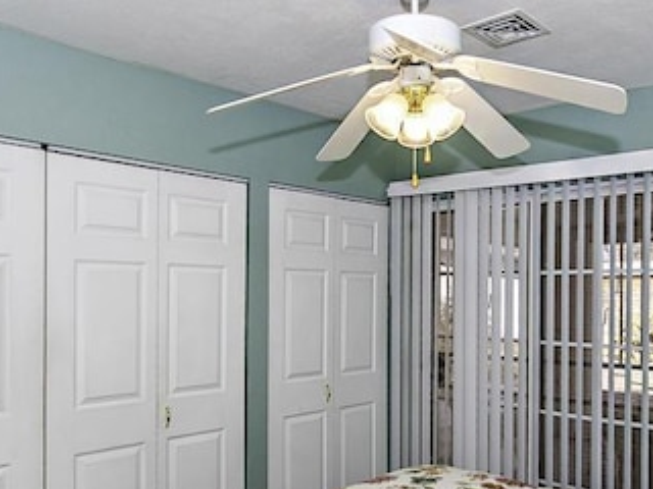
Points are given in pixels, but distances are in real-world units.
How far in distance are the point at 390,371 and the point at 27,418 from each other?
207 cm

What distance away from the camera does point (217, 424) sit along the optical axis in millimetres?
3429

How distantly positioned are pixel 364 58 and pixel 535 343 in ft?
5.52

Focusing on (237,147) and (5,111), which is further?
(237,147)

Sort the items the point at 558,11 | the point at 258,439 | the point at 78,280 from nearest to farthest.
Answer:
the point at 558,11
the point at 78,280
the point at 258,439

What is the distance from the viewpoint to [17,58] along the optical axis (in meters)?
2.91

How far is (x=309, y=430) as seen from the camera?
149 inches

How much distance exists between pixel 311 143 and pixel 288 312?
941 millimetres

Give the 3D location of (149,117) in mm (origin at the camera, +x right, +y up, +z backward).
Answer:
(-765, 554, -3271)

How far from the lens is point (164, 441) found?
10.7ft

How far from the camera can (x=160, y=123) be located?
10.8 feet

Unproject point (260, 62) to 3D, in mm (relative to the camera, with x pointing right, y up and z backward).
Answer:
(-269, 771, -3116)

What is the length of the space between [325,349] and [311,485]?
75 centimetres

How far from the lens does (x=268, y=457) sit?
3.61 metres

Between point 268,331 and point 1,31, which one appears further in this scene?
point 268,331

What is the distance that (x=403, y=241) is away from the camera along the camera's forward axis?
420cm

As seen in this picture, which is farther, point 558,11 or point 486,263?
point 486,263

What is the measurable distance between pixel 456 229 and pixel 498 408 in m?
1.03

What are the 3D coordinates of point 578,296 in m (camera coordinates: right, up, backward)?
(1.28, -0.26, -3.40)

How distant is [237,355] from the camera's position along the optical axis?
3.53 m

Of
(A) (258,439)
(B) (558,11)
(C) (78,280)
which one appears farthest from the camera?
(A) (258,439)

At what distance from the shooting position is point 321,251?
3.92 metres

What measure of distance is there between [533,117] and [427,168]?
0.73 metres
